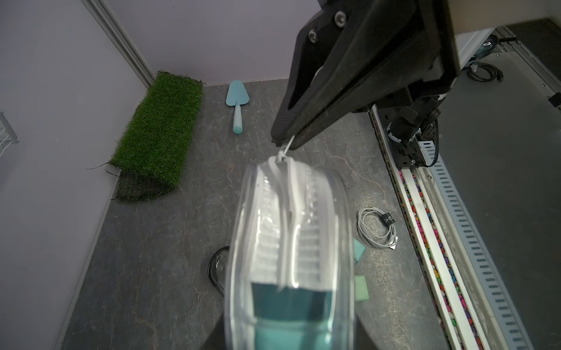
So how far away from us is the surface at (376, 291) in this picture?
0.38 metres, roughly.

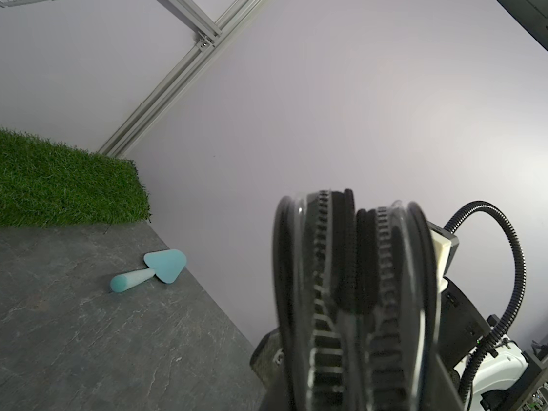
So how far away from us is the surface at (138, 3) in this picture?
0.65 metres, roughly.

